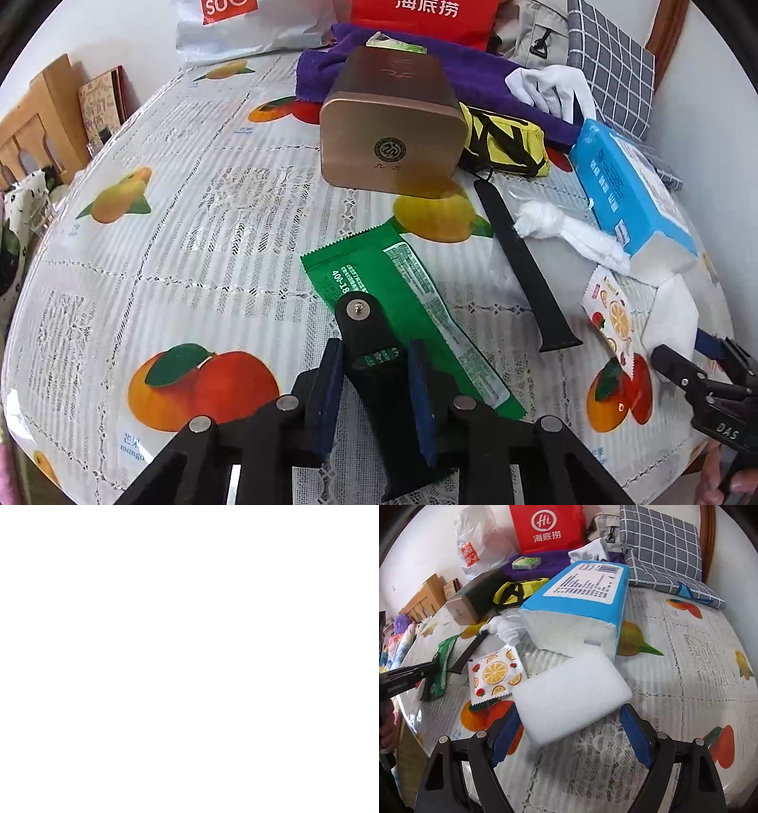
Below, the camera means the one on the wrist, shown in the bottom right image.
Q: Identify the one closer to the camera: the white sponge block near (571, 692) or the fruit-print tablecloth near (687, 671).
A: white sponge block
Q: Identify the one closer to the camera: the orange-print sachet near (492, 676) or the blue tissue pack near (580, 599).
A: blue tissue pack
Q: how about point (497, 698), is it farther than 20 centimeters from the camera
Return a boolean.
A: False
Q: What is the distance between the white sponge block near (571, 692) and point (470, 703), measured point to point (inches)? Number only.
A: 4.8
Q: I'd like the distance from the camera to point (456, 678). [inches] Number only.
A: 6.0
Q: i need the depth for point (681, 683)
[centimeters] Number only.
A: 12.2
